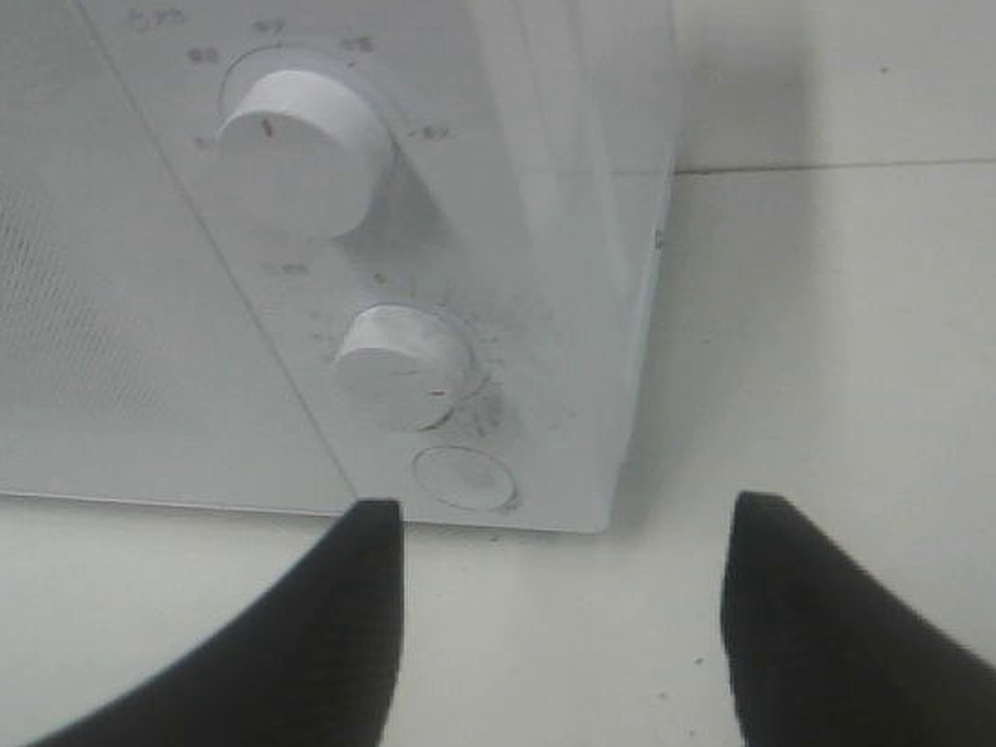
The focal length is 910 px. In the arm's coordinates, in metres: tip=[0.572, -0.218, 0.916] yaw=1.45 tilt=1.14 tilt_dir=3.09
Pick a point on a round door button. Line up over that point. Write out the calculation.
Round door button: pixel (467, 476)
Spot straight below the gripper: below the picture
Gap right in the picture ≈ -0.052 m
Gap up in the picture ≈ 0.118 m
Picture right, in the arm's axes = (cos(yaw), sin(yaw)) = (cos(1.45), sin(1.45)) = (0.121, 0.993)
Picture up, in the arm's axes = (-sin(yaw), cos(yaw)) = (-0.993, 0.121)
Move = gap right × picture right + gap up × picture up = -0.052 × (0.121, 0.993) + 0.118 × (-0.993, 0.121) = (-0.123, -0.037) m
New position = tip + move = (0.572, -0.218) + (-0.123, -0.037) = (0.449, -0.255) m
Length of the move = √((-0.123)² + (-0.037)²) = 0.128 m
Already lined up (within 0.02 m)? 0.128 ≥ 0.02, so no
